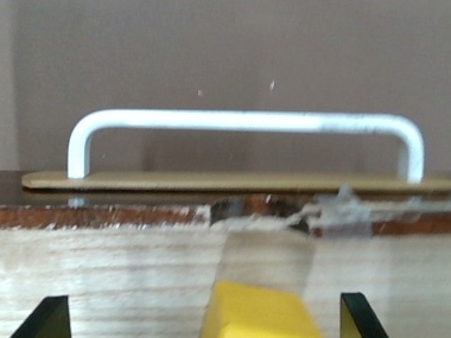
<question>can u tell if the handle at pixel (246, 121) is left or right of gripper</question>
<answer>Right</answer>
<question>To center the gripper's aim on the handle at pixel (246, 121), which vertical direction in the camera picture?</question>
<answer>Up</answer>
<question>What is the depth gap between the gripper fingertips and the handle at pixel (246, 121), along the approach direction only? Use m.</question>
<answer>~0.049 m</answer>
